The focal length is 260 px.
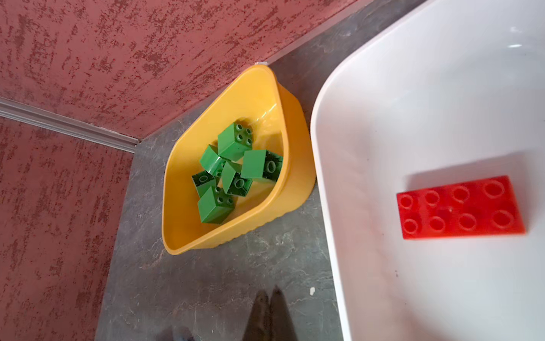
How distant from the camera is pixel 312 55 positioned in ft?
1.047

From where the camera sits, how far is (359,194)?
8.35 inches

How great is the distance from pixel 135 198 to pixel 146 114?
0.680 ft

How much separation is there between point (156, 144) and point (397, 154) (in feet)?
1.956

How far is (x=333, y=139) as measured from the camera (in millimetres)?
211

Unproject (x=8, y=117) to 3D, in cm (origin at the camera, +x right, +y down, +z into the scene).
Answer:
(-65.5, -12.3, 61.0)

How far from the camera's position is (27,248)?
0.612 meters

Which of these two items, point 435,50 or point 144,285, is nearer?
point 435,50

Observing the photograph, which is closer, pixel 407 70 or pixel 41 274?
pixel 407 70

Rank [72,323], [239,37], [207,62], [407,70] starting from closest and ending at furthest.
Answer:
[407,70] → [239,37] → [207,62] → [72,323]

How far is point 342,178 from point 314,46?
0.629 feet

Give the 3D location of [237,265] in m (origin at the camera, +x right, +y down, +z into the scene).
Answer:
(-0.047, 0.115, 0.337)

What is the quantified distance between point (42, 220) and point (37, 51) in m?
0.422

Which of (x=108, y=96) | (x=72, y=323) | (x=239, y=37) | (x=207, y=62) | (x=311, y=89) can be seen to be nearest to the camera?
(x=311, y=89)

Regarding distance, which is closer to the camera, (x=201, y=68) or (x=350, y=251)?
(x=350, y=251)

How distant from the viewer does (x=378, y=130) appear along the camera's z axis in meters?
0.227

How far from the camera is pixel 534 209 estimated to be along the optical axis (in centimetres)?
15.7

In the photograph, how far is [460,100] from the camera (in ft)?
0.631

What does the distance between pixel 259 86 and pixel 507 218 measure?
0.252 m

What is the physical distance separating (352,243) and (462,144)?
104mm

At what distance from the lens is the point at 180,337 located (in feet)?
1.272

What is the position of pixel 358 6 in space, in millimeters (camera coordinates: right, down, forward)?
(99, -177, 290)

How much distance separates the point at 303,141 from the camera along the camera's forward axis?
25.7 cm
